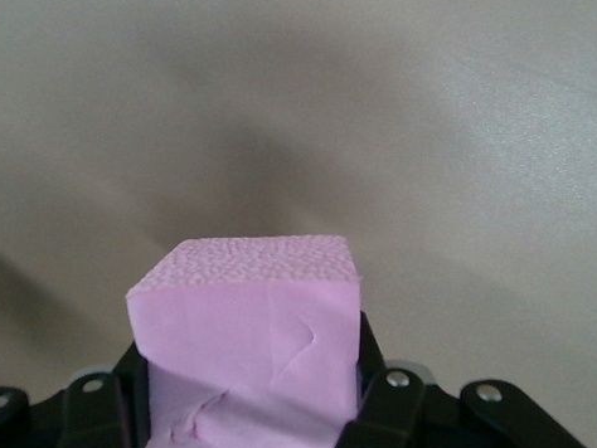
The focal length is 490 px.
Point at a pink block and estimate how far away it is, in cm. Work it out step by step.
Location: (244, 322)
Endpoints: (137, 345), (358, 345)
Apparent span = 358 - 137 = 221 px
Actual span ≈ 5.7 cm
Distance = focal length * actual span / apparent span = 490 * 5.7 / 221 = 12.6 cm
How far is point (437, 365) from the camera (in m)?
0.264
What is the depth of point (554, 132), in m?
0.236
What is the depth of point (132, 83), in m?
0.274
